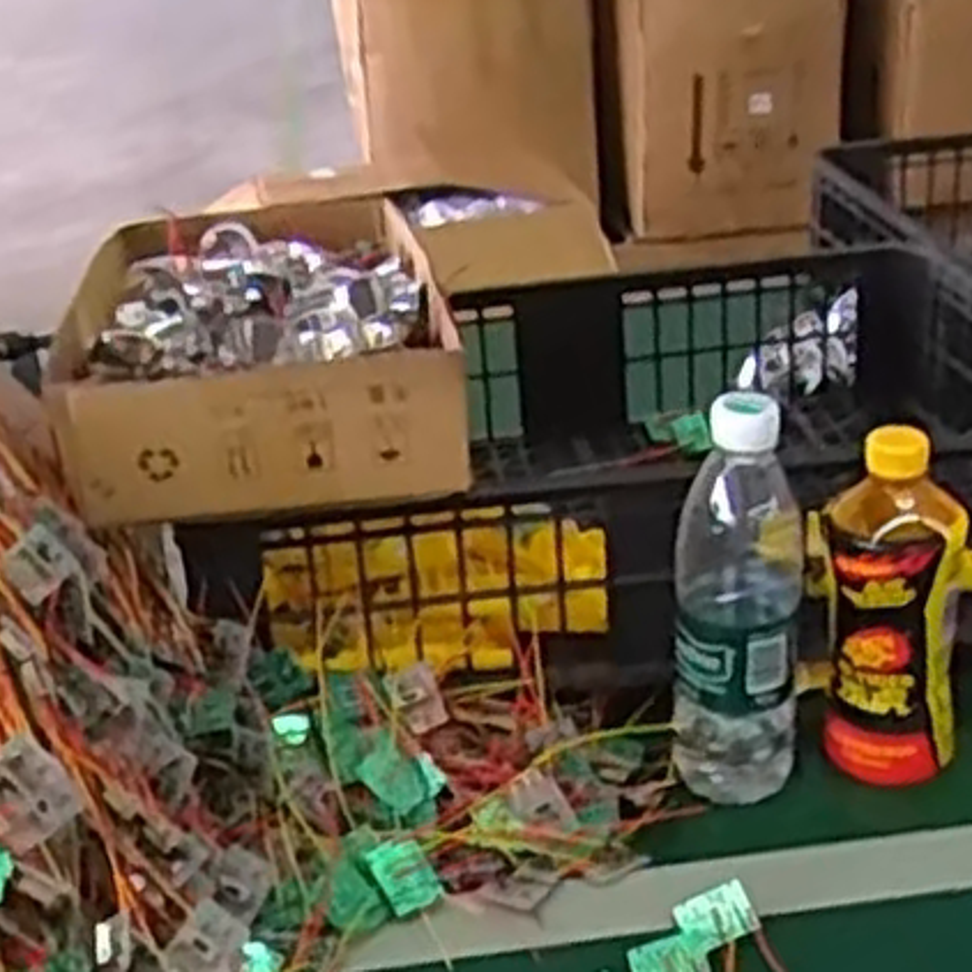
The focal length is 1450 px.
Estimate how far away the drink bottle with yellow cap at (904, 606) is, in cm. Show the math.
Edge pixels: (904, 424), (908, 785)
Real size: about 18.9 cm
Size in pixels = sqrt((908 - 904)^2 + (785 - 424)^2) = 361 px
Depth = focal length * real size / size in pixels = 1450 * 18.9 / 361 = 75.9 cm
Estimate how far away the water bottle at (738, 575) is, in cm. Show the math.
Edge pixels: (738, 392), (738, 806)
Real size: about 21.6 cm
Size in pixels = 806 - 392 = 414 px
Depth = focal length * real size / size in pixels = 1450 * 21.6 / 414 = 75.7 cm
